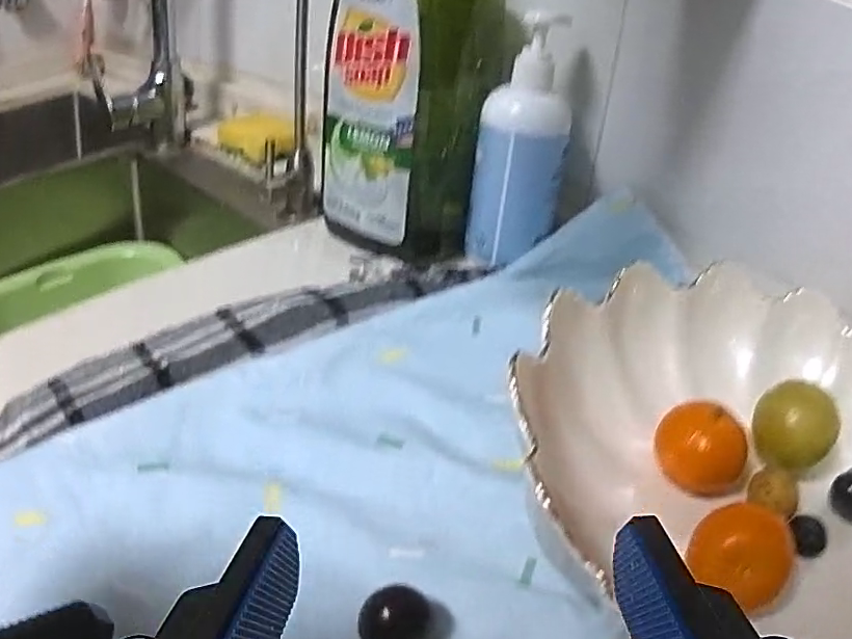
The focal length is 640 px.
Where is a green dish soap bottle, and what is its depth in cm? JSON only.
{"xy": [411, 97], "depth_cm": 37.9}
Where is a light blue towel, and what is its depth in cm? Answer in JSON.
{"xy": [344, 429], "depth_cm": 30.1}
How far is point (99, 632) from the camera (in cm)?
9.9
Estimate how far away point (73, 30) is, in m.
0.938
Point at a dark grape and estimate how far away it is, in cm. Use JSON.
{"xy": [396, 618], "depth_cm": 20.7}
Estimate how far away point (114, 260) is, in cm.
66.8
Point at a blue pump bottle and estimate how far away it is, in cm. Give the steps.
Position in the image: (521, 159)
Opposite edges: (478, 135), (567, 147)
Apparent size = sqrt((567 - 478)^2 + (147 - 135)^2) = 90 px
True size: about 5.8 cm
Distance from the camera = focal length * true size / apparent size = 640 * 5.8 / 90 = 41.2 cm
